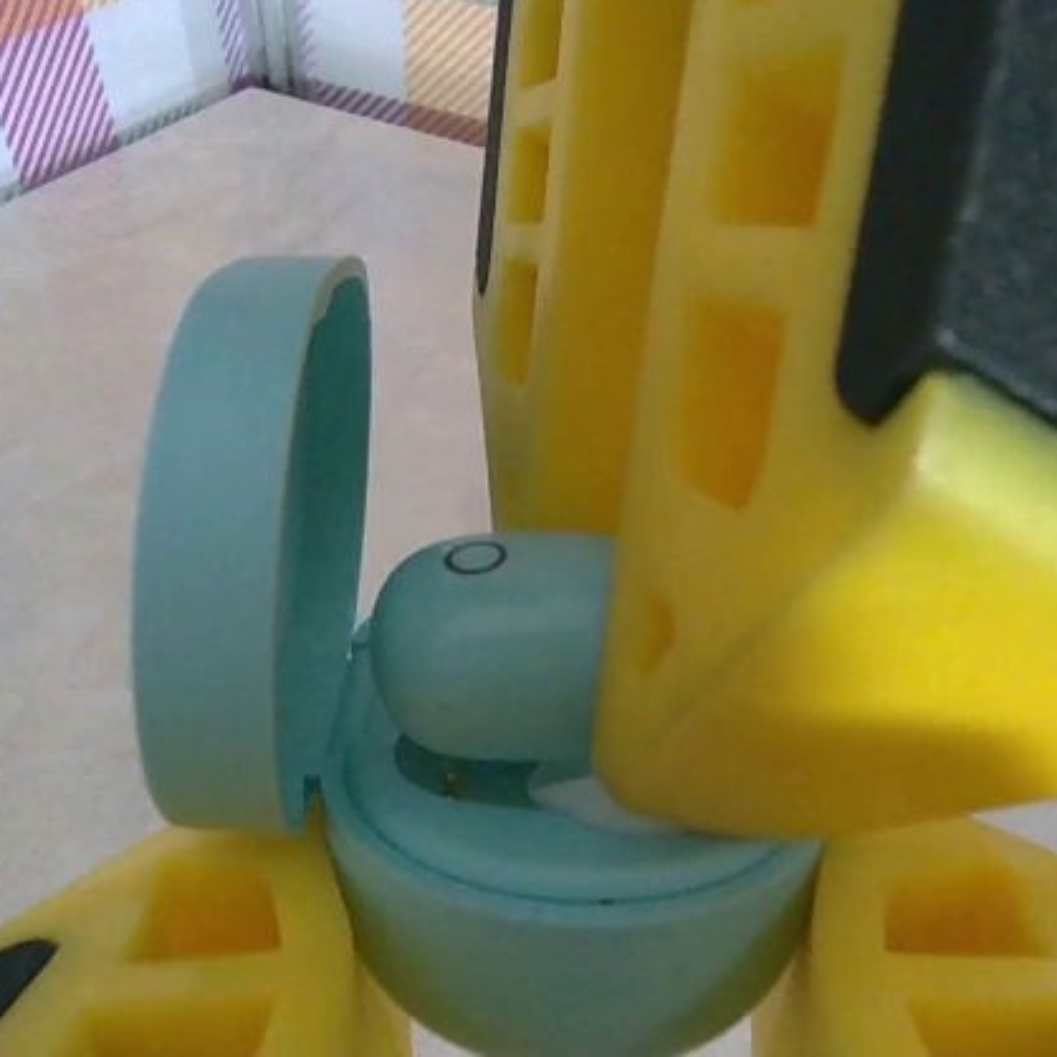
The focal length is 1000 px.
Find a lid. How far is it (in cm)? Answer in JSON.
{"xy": [251, 577], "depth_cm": 5.1}
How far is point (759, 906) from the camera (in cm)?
6.1
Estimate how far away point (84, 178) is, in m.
0.648
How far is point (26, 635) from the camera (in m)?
0.367
